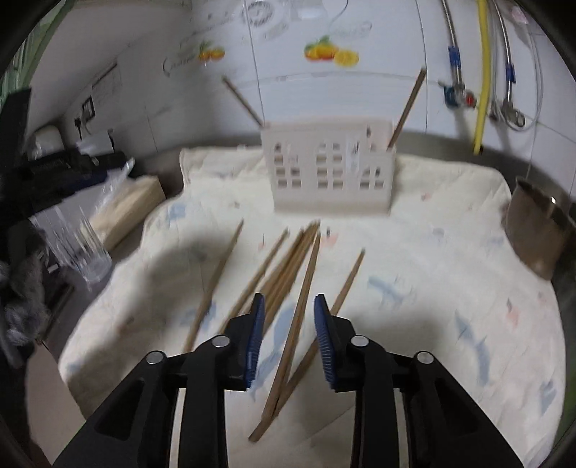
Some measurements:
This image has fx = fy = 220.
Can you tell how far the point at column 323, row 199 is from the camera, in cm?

approx. 32.9 centimetres

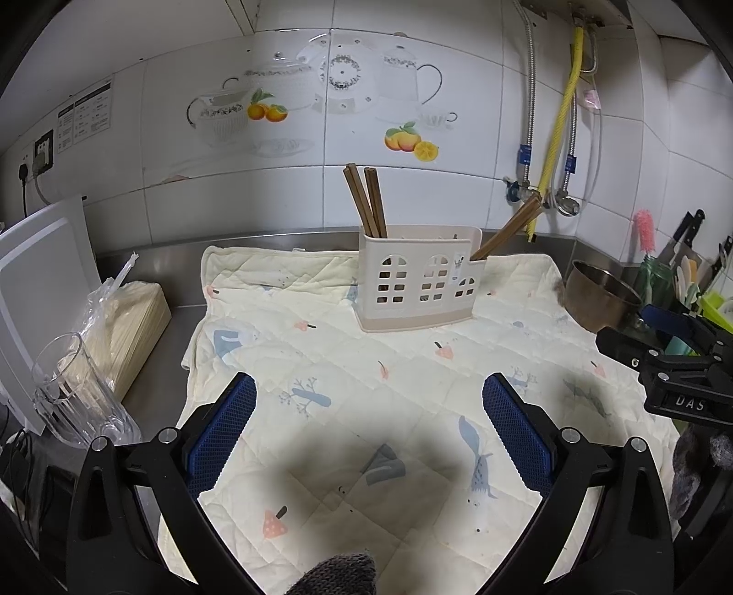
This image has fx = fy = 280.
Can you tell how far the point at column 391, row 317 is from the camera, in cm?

approx. 40.7 centimetres

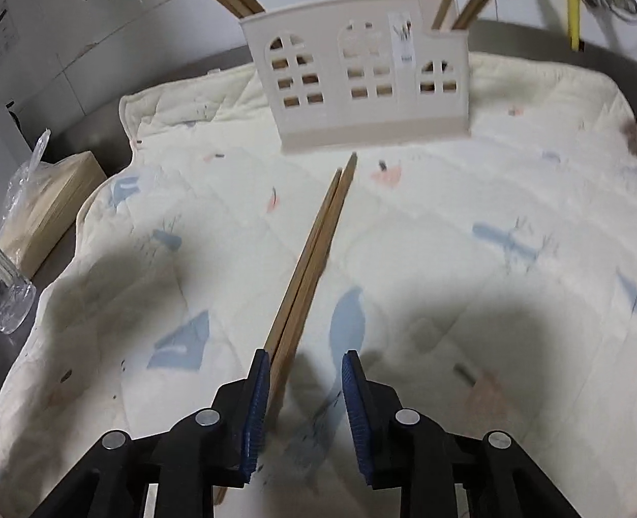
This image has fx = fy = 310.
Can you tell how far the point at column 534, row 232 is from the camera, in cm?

approx. 17.1 centimetres

